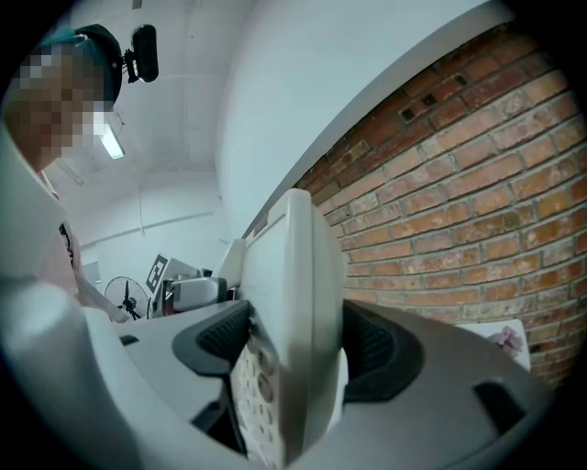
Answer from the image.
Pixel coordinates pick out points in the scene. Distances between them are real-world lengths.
What's the spatial distance between the spot at pixel (406,169) and the spot at pixel (218,235)?
approx. 238 cm
farther from camera: the spot at pixel (419,227) or the spot at pixel (194,197)?
the spot at pixel (194,197)
Out of the spot at pixel (242,231) and the spot at pixel (223,176), which is closer in?
the spot at pixel (242,231)
distance the spot at pixel (223,176) and the spot at pixel (194,197)
approx. 85 cm
From this vantage point, how far off is the spot at pixel (218,235)?
approx. 211 cm
What depth would a depth sensor at the camera report for the spot at pixel (406,169)?
approx. 30 cm
